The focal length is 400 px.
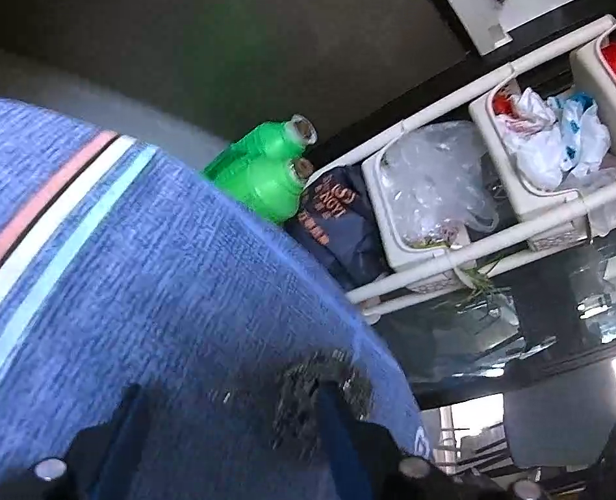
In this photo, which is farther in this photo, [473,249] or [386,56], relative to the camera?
[386,56]

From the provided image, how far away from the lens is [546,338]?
0.771 m

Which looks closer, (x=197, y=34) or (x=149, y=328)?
(x=149, y=328)

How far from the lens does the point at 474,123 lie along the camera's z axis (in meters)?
0.812

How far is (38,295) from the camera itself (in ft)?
0.314

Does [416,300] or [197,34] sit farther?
[416,300]

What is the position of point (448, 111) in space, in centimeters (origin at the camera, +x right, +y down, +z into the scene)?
(31.3, -30.1, 79.9)

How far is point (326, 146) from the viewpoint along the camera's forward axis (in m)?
1.085

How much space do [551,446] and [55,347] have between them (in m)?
1.669

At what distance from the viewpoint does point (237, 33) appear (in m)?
0.761

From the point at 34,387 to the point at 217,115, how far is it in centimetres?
98.9

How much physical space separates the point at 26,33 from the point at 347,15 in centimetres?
67.3

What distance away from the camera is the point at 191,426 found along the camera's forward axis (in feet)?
0.399

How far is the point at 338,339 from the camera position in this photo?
0.683 feet

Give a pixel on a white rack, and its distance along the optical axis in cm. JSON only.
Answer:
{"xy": [527, 170], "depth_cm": 64.9}

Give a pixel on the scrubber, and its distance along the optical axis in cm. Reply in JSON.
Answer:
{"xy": [294, 398], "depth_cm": 16.4}

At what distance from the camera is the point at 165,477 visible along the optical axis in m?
0.106

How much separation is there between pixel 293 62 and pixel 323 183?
0.974 feet

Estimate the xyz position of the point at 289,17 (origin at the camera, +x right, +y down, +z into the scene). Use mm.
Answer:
(-18, -493, 748)
